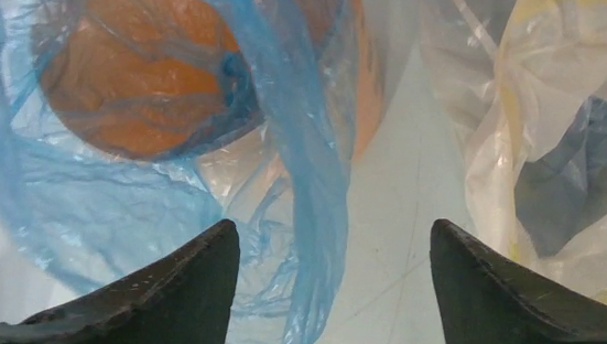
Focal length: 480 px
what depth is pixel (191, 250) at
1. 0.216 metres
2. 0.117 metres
2. 0.117 metres
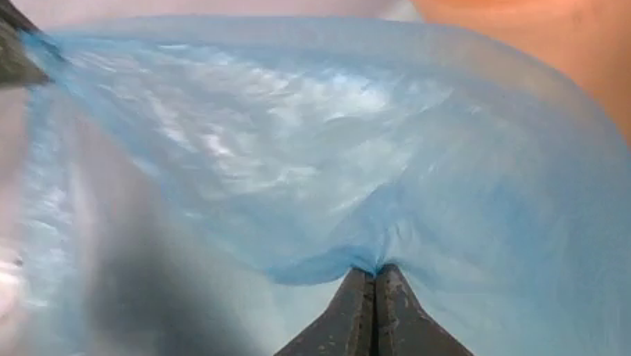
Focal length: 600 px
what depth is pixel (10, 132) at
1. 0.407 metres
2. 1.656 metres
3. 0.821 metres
3. 0.821 metres
